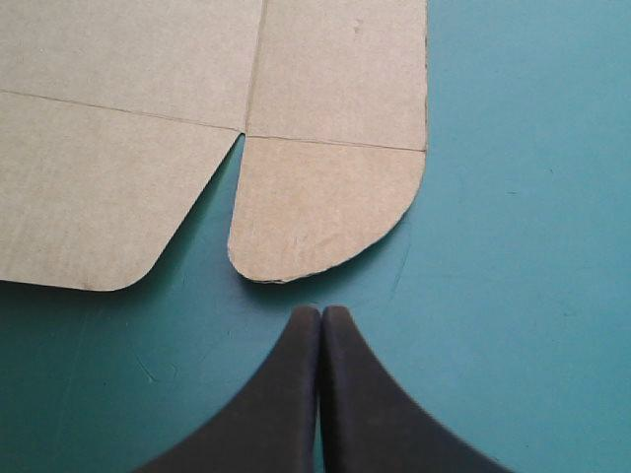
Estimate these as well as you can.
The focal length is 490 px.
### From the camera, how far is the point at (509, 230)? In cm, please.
24.0 cm

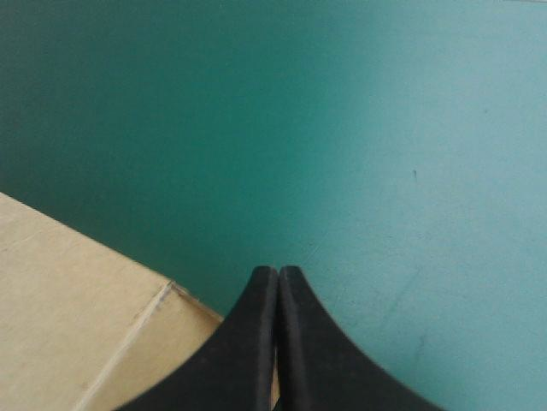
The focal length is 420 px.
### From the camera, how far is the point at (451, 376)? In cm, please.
32.3 cm

